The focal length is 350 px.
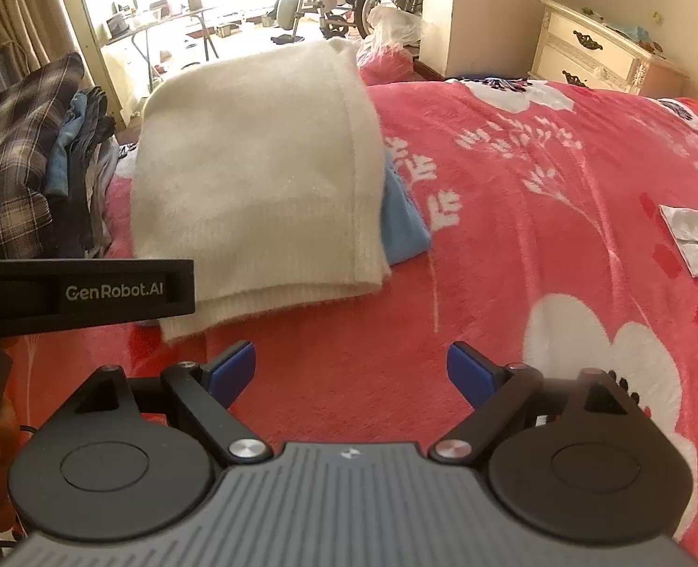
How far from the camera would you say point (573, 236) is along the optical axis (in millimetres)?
257

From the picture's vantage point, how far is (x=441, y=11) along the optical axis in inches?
42.39

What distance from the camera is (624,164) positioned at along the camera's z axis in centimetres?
31.6

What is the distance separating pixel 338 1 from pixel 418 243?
1785 millimetres

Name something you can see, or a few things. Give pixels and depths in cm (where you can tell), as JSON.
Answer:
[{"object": "bedspread", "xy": [530, 187], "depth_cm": 28.9}, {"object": "crumpled white garment", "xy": [692, 237]}, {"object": "blue garment", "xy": [403, 224], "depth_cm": 26.5}]

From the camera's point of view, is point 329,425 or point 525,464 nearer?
point 525,464

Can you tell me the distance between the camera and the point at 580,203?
278 millimetres

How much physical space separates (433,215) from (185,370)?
0.236 m

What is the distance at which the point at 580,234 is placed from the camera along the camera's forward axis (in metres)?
0.258

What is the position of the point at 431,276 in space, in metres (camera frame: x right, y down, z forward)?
(0.059, -0.005, 0.246)

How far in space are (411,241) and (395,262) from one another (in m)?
0.021

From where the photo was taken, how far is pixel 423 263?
0.252m

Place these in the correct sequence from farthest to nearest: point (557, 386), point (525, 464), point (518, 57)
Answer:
point (518, 57), point (557, 386), point (525, 464)

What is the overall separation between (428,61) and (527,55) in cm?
45.7

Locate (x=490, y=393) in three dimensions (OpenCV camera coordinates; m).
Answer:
(0.042, 0.033, 0.096)

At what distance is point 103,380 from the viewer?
0.250 ft

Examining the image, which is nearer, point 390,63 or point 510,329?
point 510,329

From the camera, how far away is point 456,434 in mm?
64
